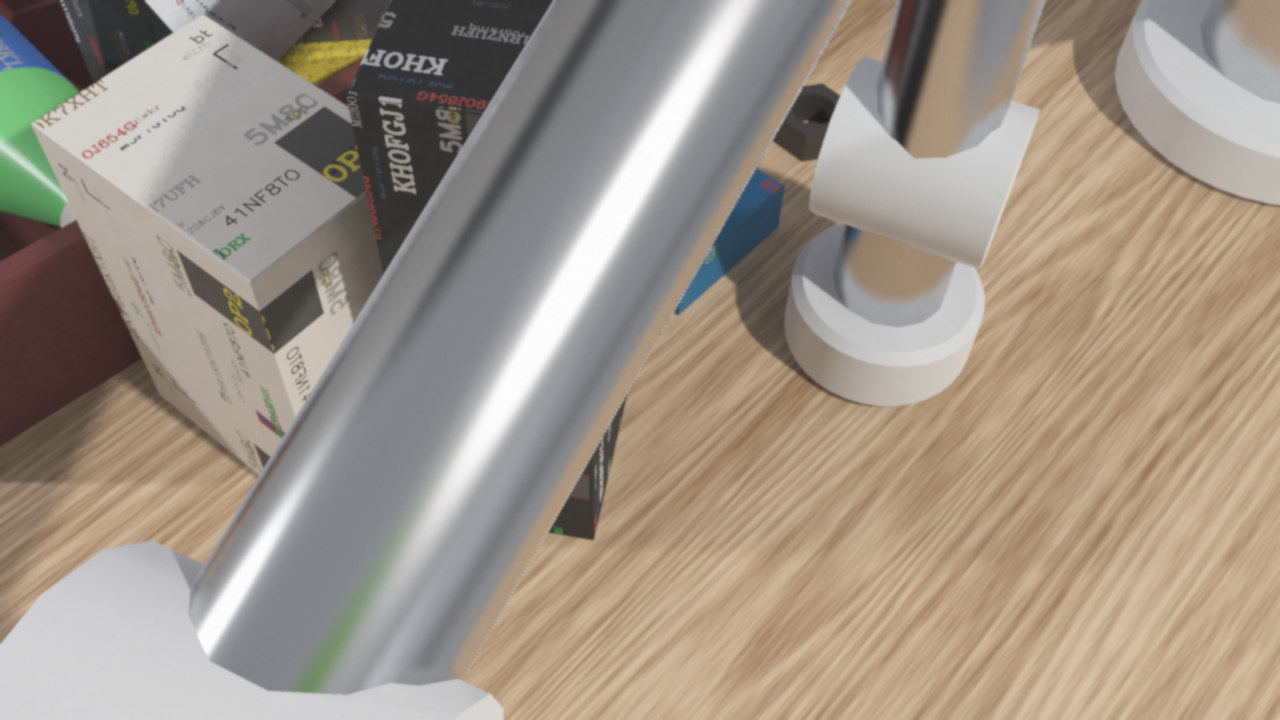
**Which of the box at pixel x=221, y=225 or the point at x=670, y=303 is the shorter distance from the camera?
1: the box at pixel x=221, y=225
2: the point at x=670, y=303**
2: the point at x=670, y=303

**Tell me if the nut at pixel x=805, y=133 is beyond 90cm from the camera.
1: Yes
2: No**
2: No

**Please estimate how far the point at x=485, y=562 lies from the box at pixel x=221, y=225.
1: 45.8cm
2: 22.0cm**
2: 22.0cm

